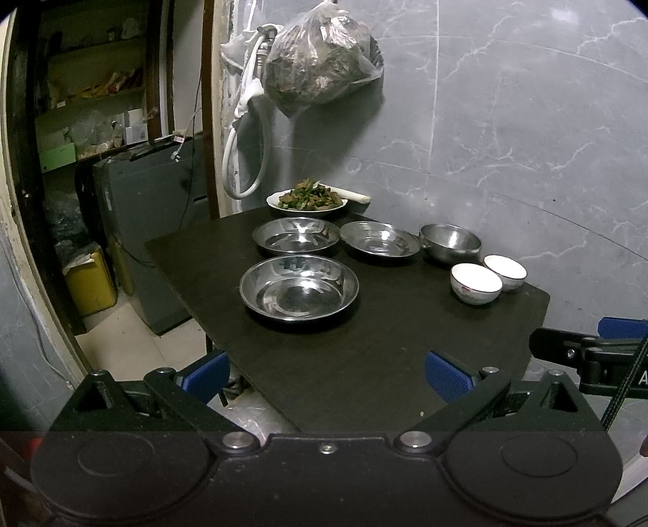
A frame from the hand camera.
[request] Find the depth of the grey marbled wall at column 506, row 134.
[reply] 43.4 cm.
[request] What distance separates the point at column 485, row 390 from the camera?
[reply] 7.7 cm.
[request] Is it more than 170 cm from the camera to the point at column 101, row 202?
[reply] No.
[request] What is the range offset of the yellow container at column 91, row 284 behind the point at column 440, row 371?
[reply] 123.3 cm.
[request] The point at column 287, row 160 and the point at column 532, row 65: which one is nearer to the camera?
[reply] The point at column 532, row 65.
[request] Do you think the point at column 262, row 181 or the point at column 553, row 373 is closer to the camera?
[reply] The point at column 553, row 373.
[request] Q: distance between the yellow container at column 91, row 284 and the grey marbled wall at column 506, row 134?
[reply] 194.1 cm.
[request] Where along the depth axis is the grey cabinet at column 154, row 195, counting from the camera?
[reply] 107.5 cm.
